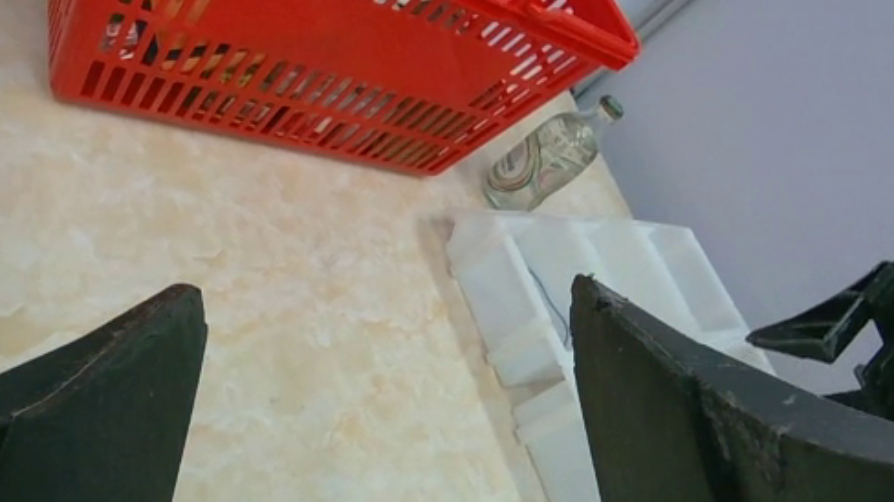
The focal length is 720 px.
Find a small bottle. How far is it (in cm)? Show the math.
Location: (556, 154)
Opposite edges: (535, 130), (575, 178)
Apparent span = √((575 − 535)² + (178 − 130)²) = 62 px
Actual span ≈ 6.4 cm
Depth = focal length × actual span ÷ apparent span = 720 × 6.4 ÷ 62 = 74.3 cm
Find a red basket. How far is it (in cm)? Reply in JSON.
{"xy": [270, 22], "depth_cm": 48.4}
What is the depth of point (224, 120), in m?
0.57
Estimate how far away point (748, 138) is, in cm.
94.3
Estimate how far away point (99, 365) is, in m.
0.10
